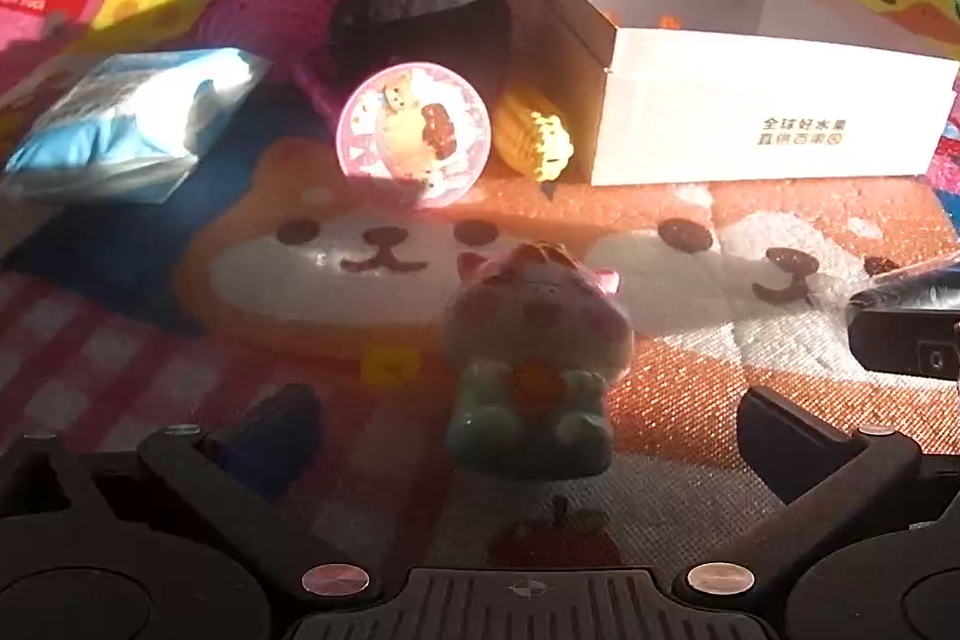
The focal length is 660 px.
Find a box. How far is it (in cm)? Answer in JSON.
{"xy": [770, 120], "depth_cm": 26.5}
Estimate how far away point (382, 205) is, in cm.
24.7
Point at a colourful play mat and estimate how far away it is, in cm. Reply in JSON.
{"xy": [701, 355], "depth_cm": 19.4}
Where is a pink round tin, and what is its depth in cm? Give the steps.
Pixel: (414, 134)
Endpoints: (346, 101), (486, 158)
Size in pixels = sqrt((486 - 346)**2 + (158 - 101)**2) = 151 px
Actual size ~ 5.5 cm
Depth = focal length * actual size / size in pixels = 660 * 5.5 / 151 = 24.0 cm
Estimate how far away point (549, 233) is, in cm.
24.1
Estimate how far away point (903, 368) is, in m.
0.151
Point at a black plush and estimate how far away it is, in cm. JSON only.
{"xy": [421, 10], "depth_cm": 27.0}
